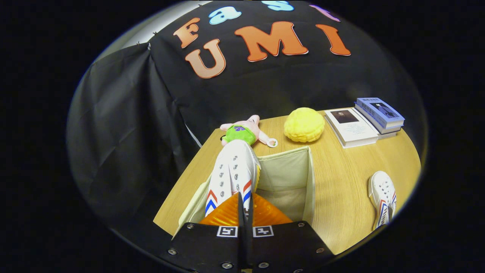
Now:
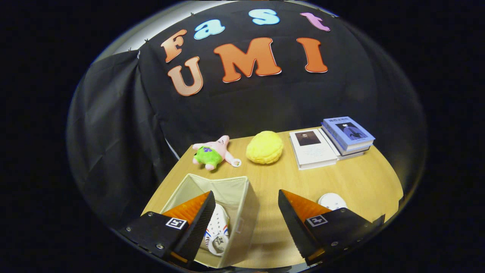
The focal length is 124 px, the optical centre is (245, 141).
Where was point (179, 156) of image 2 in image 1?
[201, 143]
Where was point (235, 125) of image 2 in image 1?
[261, 107]
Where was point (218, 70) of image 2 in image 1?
[242, 50]
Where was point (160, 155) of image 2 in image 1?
[181, 143]
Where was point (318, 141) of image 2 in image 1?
[356, 119]
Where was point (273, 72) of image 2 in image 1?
[300, 52]
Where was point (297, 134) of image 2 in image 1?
[332, 112]
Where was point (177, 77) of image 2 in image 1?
[196, 60]
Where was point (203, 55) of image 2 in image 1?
[222, 37]
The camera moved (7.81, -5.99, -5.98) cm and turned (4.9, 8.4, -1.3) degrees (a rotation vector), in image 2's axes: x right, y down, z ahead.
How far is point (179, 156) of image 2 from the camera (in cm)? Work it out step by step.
Match in image 1: (201, 143)
Lens distortion: too large to triangulate
Depth ≈ 110.4 cm
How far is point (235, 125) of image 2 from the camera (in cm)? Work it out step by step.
Match in image 1: (261, 107)
Lens distortion: too large to triangulate
Depth ≈ 84.8 cm
